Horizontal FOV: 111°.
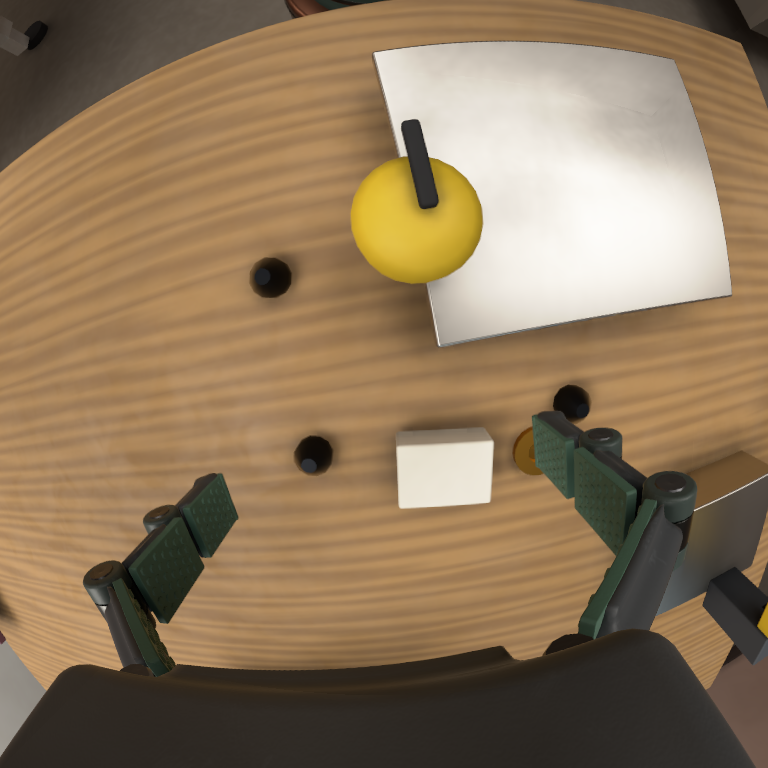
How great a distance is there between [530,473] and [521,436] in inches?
1.14

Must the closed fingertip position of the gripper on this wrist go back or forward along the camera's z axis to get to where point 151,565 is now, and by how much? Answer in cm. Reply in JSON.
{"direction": "back", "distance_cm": 6.3}

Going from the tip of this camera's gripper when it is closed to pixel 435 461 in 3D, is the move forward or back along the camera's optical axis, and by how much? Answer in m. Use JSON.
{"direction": "forward", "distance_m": 0.070}

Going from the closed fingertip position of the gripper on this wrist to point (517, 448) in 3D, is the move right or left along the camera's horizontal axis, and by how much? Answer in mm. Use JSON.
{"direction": "right", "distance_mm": 94}

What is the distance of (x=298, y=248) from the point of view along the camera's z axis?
0.777 feet

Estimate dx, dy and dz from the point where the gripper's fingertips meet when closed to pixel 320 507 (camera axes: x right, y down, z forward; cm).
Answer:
(-4.3, 5.1, 10.9)

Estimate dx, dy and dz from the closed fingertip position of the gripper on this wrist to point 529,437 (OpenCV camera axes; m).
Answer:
(0.102, -0.002, 0.089)

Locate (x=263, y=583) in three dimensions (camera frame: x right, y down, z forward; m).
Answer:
(-0.101, 0.167, 0.293)

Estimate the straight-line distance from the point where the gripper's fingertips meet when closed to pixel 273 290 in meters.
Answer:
0.130

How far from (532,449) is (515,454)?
0.62 inches

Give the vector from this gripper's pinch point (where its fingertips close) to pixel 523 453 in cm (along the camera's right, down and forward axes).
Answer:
(9.9, 1.0, 9.2)

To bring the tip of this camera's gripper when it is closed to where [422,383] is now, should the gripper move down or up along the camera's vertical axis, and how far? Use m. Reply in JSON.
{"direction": "up", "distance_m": 0.038}

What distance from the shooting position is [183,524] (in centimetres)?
12.8

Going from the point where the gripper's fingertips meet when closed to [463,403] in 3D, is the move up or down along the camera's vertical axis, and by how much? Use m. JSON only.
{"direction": "up", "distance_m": 0.025}

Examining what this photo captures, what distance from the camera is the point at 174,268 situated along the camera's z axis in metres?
0.240

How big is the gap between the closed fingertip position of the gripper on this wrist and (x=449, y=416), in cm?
10.5

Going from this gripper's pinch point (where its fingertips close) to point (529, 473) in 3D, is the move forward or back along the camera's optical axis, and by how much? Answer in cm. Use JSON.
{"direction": "forward", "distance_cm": 9.5}

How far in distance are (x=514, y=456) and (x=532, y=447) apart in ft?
0.053

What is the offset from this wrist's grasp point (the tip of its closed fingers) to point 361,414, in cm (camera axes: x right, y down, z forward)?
(-1.2, -1.8, 9.4)

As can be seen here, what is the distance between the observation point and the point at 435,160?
0.516 ft
